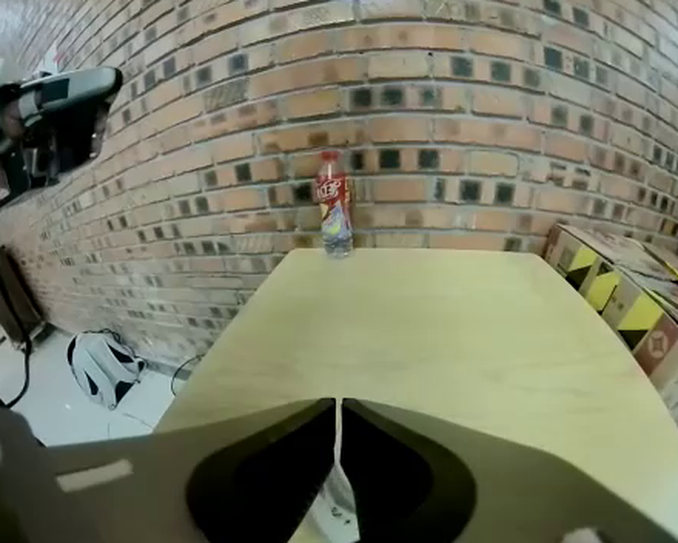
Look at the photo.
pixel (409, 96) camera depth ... 333mm
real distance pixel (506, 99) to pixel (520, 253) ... 296mm
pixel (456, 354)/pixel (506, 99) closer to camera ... Pixel (456, 354)
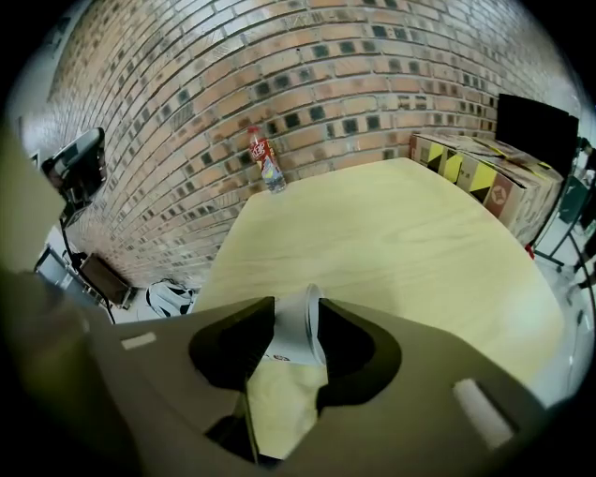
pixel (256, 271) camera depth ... 211mm
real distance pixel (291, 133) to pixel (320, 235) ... 308mm
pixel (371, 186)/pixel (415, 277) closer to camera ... Pixel (415, 277)
